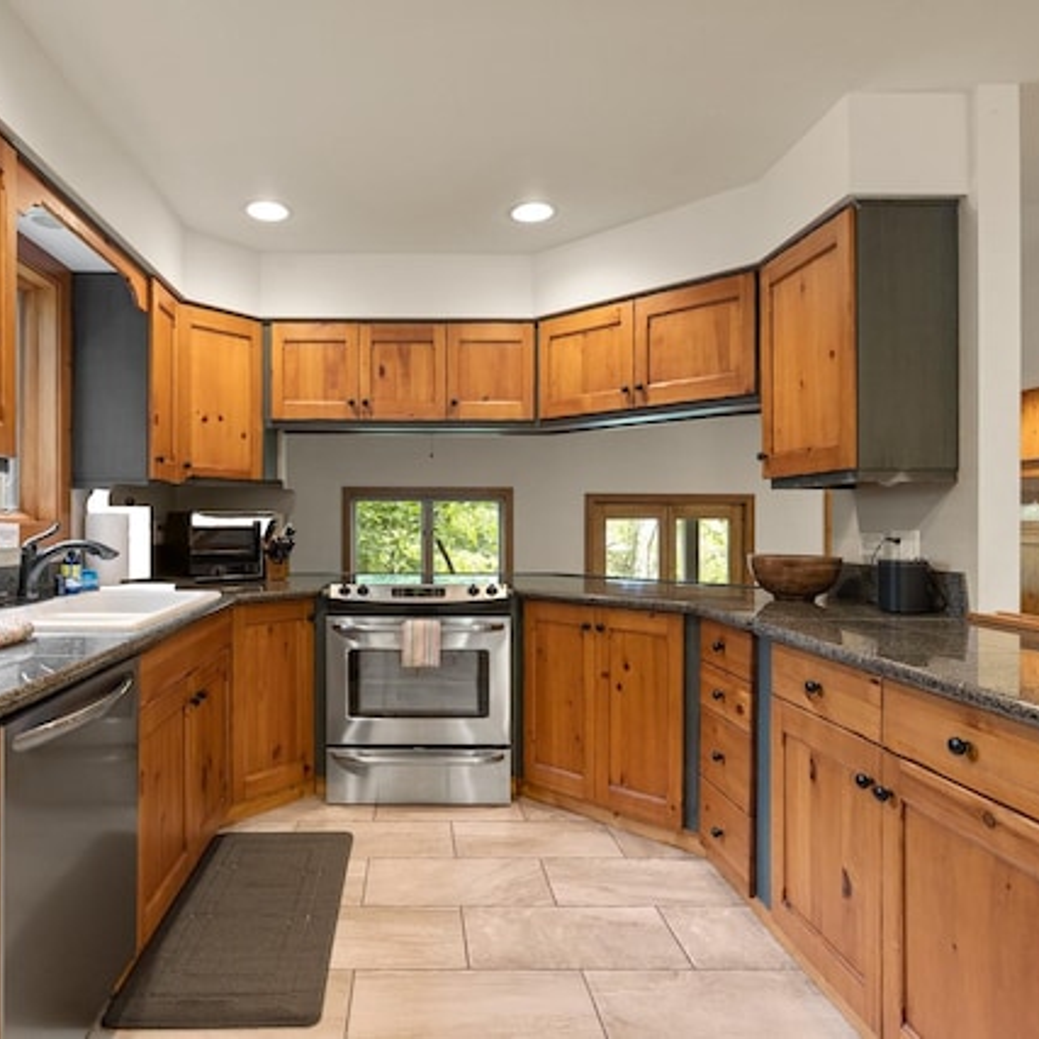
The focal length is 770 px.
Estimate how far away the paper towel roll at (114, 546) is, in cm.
297.5
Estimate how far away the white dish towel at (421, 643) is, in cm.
309.6
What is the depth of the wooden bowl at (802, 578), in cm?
268.6
